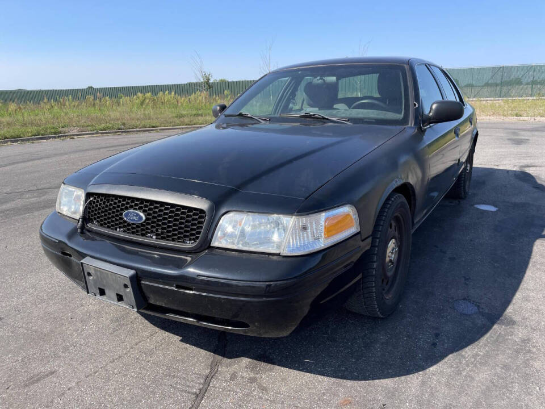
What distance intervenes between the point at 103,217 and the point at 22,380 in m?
0.88

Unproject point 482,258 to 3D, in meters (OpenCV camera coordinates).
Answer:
(1.72, 0.45, 3.37)

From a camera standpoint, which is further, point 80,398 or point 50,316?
point 50,316

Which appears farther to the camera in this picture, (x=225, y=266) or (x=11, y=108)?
(x=11, y=108)

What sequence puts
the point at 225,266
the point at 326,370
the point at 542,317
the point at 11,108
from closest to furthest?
the point at 225,266 → the point at 326,370 → the point at 542,317 → the point at 11,108

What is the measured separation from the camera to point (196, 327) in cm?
246

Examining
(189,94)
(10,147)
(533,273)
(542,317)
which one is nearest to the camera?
(542,317)

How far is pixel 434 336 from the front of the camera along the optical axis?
91.4 inches

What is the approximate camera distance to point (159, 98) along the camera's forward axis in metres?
24.0

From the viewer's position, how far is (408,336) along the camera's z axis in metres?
2.33

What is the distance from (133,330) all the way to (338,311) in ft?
4.13

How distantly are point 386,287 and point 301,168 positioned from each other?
3.13 ft

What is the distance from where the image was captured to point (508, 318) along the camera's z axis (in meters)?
2.49

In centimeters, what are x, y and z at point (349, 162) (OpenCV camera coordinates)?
(41, -22, 218)

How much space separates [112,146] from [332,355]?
979 centimetres

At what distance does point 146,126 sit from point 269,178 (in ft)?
47.4

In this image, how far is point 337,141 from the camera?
2.51 meters

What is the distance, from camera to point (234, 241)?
182 cm

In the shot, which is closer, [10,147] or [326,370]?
[326,370]

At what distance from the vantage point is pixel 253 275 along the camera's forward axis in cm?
171

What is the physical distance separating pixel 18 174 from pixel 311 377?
7097 mm

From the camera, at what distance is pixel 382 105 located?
312cm

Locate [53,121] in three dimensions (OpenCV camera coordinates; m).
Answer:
(-8.51, -3.24, 15.95)
